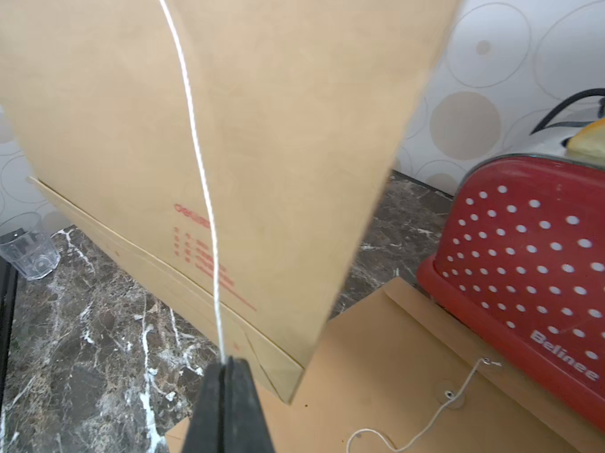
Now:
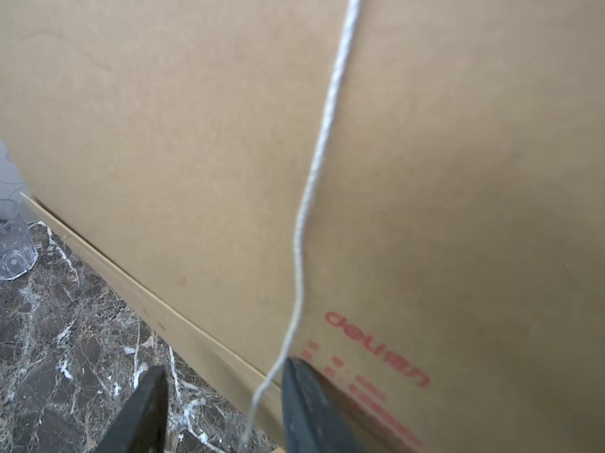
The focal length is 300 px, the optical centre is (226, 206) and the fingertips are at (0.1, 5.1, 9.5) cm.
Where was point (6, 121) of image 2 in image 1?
[19, 128]
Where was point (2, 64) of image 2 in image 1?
[13, 93]
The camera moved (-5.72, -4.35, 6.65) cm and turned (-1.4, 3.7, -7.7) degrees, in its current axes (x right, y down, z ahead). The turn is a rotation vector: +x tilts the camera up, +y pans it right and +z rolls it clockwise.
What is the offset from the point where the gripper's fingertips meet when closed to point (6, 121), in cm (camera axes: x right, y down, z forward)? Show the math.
Same point in image 1: (19, 128)
Lens distortion: small, but non-square pixels can throw off triangulation
Estimated depth ≈ 13.3 cm
Right of the camera ≈ -9.8 cm
Down from the camera ≈ -3.5 cm
Offset = (right, down, depth) − fingertips = (-9.8, -3.5, 13.3) − (0.1, 5.1, 9.5) = (-9.9, -8.6, 3.8) cm
If I closed now, would that point be between the fingertips? no
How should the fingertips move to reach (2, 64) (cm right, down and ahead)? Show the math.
Same point in image 1: (13, 93)
Lens distortion: small, but non-square pixels can throw off triangulation
Estimated depth ≈ 11.1 cm
Right of the camera ≈ -8.3 cm
Down from the camera ≈ -4.9 cm
Offset = (right, down, depth) − fingertips = (-8.3, -4.9, 11.1) − (0.1, 5.1, 9.5) = (-8.4, -10.0, 1.6) cm
If I closed now, would that point be between the fingertips? no
